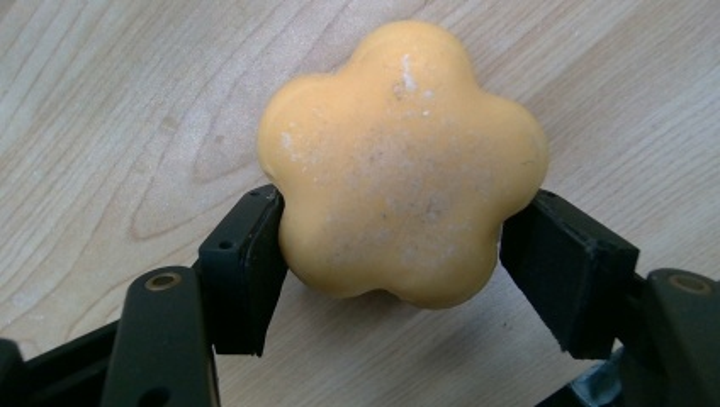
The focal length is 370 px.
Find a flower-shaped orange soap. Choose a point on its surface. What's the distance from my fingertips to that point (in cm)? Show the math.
Where the fingertips would meet: pixel (391, 228), depth ≈ 11.4 cm
Flower-shaped orange soap: pixel (403, 156), depth ≈ 6.5 cm
Ahead = object depth - fingertip depth = 6.5 - 11.4 = -4.9 cm
Right of the fingertips ≈ -0.2 cm
Down from the fingertips ≈ -1.6 cm
Distance = √(ahead² + right² + down²) = √((-4.9)² + (-0.2)² + (-1.6)²) = 5.2 cm
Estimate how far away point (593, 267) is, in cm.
6.3
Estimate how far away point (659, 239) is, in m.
0.109
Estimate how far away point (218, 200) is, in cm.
11.2
